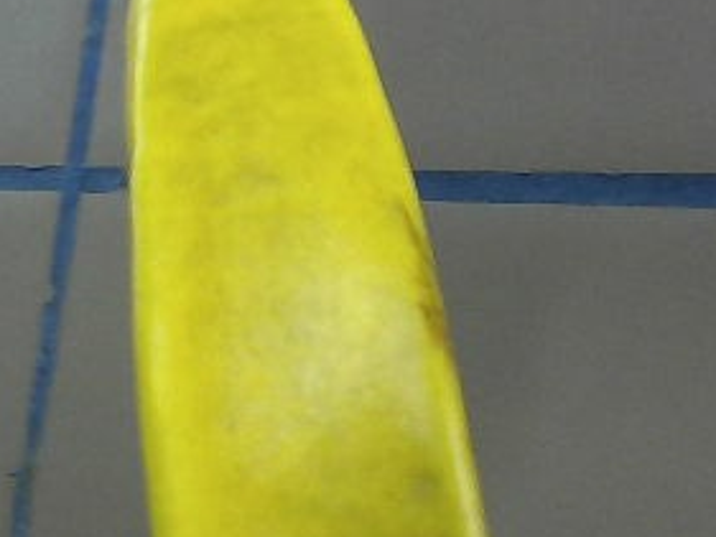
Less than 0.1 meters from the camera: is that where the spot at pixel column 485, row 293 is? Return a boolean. false
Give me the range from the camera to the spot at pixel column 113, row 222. 0.431 meters
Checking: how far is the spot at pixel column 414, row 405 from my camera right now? 0.128 meters
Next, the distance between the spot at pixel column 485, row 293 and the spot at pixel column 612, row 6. 0.096 meters
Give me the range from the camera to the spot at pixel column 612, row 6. 0.365 meters
